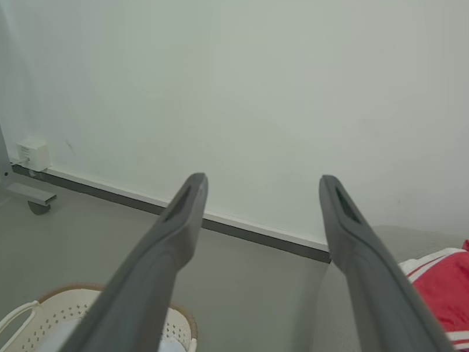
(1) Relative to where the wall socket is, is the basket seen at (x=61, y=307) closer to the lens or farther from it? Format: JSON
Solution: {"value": "closer"}
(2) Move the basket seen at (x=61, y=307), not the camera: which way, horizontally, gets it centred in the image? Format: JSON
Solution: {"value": "right"}
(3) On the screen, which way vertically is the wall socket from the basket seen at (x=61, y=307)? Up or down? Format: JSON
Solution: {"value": "up"}
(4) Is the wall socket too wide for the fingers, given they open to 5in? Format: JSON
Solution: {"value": false}
